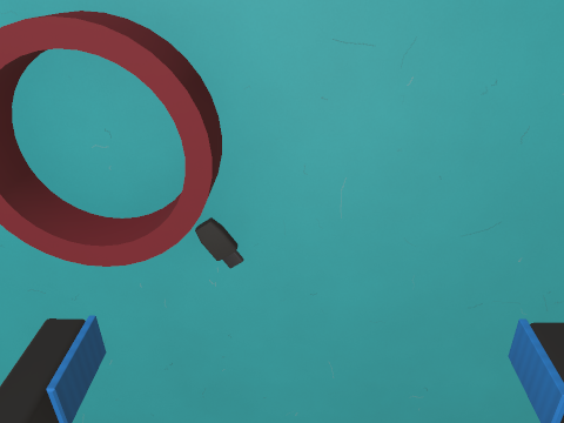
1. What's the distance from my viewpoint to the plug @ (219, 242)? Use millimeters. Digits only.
210
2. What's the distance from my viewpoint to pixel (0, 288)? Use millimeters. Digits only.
235
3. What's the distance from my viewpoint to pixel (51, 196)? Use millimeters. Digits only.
207
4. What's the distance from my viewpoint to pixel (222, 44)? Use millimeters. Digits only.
178
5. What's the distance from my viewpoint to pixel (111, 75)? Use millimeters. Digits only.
185
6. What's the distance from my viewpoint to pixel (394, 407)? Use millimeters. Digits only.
261
